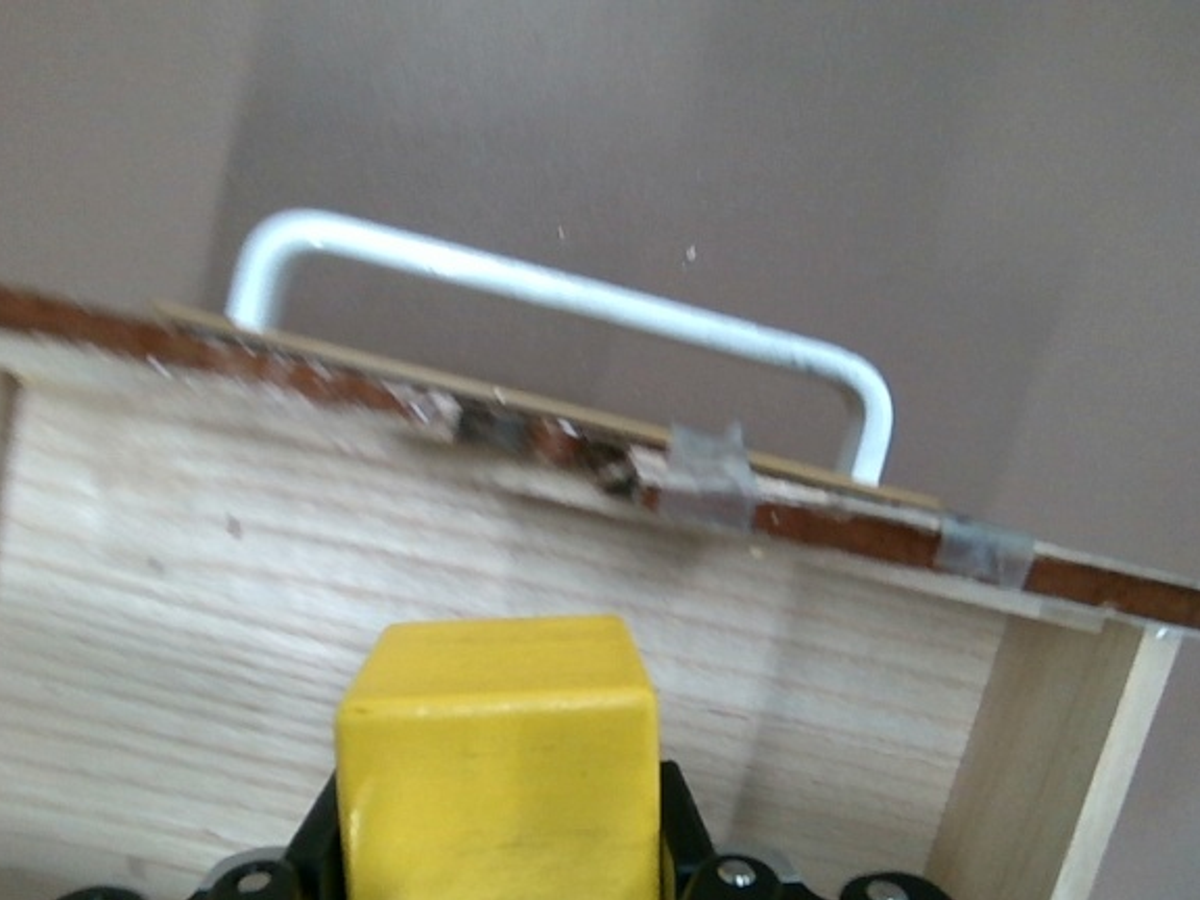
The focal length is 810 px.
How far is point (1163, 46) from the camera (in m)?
0.327
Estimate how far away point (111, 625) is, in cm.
23.5
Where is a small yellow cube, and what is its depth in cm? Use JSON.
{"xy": [497, 825], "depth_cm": 12.4}
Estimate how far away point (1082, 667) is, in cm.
21.0
